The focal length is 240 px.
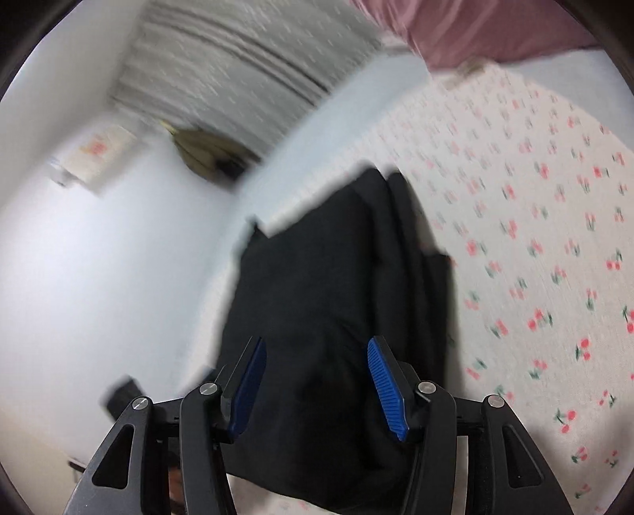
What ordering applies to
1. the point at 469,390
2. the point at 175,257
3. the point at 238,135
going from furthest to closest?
the point at 238,135, the point at 175,257, the point at 469,390

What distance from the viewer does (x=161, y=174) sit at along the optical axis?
79.32 inches

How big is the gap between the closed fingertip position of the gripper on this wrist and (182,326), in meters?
1.868

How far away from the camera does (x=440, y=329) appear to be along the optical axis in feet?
0.562

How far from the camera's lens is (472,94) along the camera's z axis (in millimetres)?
197

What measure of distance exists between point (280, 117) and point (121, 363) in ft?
8.658

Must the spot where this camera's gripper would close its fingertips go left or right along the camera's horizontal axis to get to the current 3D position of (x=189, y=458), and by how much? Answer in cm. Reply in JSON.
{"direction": "left", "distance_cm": 3.3}

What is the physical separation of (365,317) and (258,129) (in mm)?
2666

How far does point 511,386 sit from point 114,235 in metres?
2.357

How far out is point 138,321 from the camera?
4.614ft

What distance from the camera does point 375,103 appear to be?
457mm

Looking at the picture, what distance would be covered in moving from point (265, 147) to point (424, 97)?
250.7 cm

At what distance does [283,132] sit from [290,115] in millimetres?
221

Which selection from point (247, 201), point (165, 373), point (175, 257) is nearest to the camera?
point (247, 201)

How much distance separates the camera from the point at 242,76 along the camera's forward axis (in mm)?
1717

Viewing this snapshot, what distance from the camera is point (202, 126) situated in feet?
7.012

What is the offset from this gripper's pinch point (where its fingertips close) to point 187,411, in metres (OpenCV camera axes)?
(-0.042, 0.006, -0.071)

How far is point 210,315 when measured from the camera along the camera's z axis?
70.5 cm

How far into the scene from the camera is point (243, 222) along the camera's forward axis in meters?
0.941

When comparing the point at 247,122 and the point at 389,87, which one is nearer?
the point at 389,87

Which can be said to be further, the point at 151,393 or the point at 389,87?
the point at 151,393

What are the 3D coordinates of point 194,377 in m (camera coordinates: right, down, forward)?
(-0.363, 0.302, 0.591)

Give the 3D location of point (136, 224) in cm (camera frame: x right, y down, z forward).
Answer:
(-161.4, -43.6, 166.3)

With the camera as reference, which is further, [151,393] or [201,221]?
[201,221]

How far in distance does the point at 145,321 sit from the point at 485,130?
6.607 ft

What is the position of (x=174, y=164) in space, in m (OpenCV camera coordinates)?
(-1.632, -1.239, 2.162)

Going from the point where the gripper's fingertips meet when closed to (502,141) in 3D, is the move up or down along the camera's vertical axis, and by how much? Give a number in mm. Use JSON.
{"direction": "up", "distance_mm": 172}
